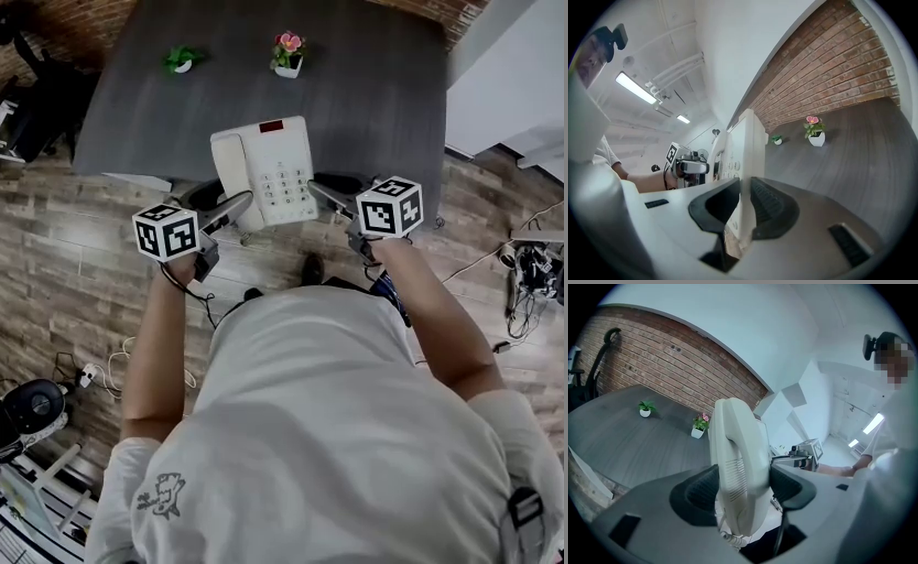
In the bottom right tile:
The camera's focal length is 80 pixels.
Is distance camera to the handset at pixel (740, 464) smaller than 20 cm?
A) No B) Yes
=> B
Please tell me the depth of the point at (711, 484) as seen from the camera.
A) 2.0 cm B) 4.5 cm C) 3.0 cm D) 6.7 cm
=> D
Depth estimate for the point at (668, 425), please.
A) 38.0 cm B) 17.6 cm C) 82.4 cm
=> A
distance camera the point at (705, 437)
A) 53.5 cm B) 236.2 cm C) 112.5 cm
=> A
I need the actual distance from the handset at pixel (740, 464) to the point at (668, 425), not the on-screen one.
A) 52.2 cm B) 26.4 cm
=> A
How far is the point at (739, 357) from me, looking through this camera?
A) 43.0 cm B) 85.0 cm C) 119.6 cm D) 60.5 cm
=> D
